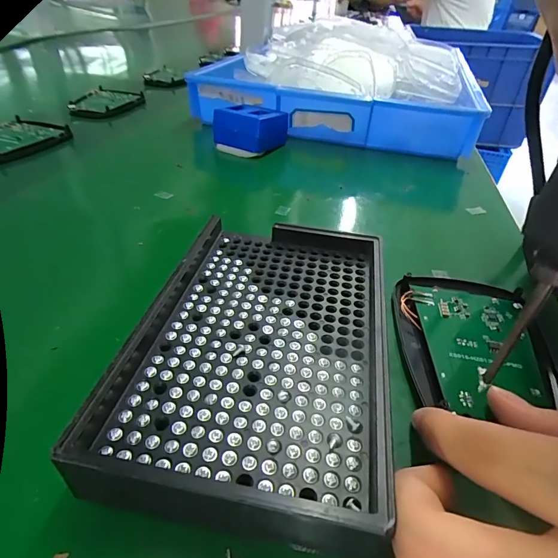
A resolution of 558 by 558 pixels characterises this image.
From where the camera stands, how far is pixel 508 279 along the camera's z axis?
0.263 m

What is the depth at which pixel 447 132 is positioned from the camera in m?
0.338

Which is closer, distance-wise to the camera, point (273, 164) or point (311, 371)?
point (311, 371)

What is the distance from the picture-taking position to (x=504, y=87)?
148.2 centimetres

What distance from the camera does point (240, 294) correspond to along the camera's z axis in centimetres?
17.0

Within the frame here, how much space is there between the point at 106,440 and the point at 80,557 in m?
0.029

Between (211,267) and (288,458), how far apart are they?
0.100 meters

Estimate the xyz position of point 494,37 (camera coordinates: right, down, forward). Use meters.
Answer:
(0.843, -0.944, 1.488)

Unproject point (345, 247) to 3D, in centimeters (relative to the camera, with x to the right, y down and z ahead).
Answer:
(3.5, -1.6, 19.9)

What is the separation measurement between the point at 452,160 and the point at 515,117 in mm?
1470

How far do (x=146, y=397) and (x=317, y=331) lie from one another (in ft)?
0.223

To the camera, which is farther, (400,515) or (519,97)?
(519,97)

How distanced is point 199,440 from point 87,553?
0.131 feet

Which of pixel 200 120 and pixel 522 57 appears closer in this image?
pixel 200 120

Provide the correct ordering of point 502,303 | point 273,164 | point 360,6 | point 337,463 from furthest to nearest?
point 360,6 → point 273,164 → point 502,303 → point 337,463

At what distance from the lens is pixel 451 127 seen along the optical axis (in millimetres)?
333

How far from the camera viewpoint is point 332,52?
1.356ft

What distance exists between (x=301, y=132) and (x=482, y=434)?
0.337 metres

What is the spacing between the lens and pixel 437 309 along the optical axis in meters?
0.180

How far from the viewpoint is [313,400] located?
0.422 ft

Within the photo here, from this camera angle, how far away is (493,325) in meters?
0.173

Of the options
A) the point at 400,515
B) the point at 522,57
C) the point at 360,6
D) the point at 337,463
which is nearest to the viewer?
the point at 400,515

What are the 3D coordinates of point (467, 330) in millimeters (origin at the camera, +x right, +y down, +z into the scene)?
(84, 23, 170)
